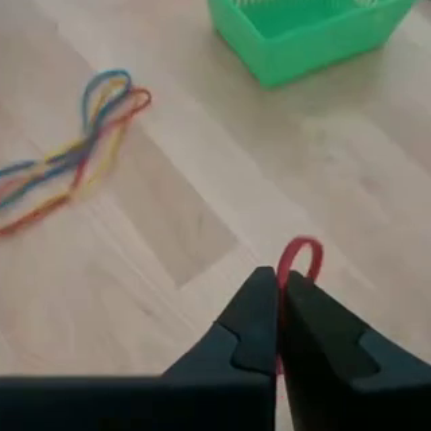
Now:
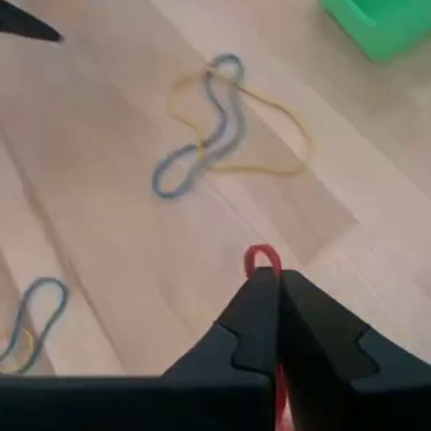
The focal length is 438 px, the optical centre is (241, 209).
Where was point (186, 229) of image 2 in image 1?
[40, 242]
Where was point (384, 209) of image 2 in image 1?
[268, 231]
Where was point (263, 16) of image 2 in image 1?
[154, 30]
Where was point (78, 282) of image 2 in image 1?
out of view
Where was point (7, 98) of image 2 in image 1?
out of view
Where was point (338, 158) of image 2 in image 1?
[223, 176]
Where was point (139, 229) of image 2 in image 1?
out of view
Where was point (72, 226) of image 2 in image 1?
out of view
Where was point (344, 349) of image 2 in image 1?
on the gripper
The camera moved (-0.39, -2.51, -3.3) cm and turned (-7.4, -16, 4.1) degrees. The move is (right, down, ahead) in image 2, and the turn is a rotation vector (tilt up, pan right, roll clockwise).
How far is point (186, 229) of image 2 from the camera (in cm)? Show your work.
In image 1: (40, 242)
Lens distortion: small
With the camera's turn undone = (40, 242) rotated by (7.4, 16, -4.1) degrees = (175, 194)
Disparity in y = 194 - 229 = -35 px
Pixels from centre = 194 - 209 = -15 px
Depth = (focal length * move down - pixels from centre * move ahead) / disparity = (438 * (-2.51) - (-15) * (-3.3)) / (-35) = (-1099.38 - 49.5) / (-35) = -1148.88 / (-35) = 32.8 cm
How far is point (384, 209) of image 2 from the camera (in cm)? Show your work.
In image 1: (268, 231)
Lens distortion: small
With the camera's turn undone = (268, 231) rotated by (7.4, 16, -4.1) degrees = (396, 167)
Disparity in y = 167 - 209 = -42 px
Pixels from centre = 167 - 209 = -42 px
Depth = (focal length * move down - pixels from centre * move ahead) / disparity = (438 * (-2.51) - (-42) * (-3.3)) / (-42) = (-1099.38 - 138.6) / (-42) = -1237.98 / (-42) = 29.5 cm
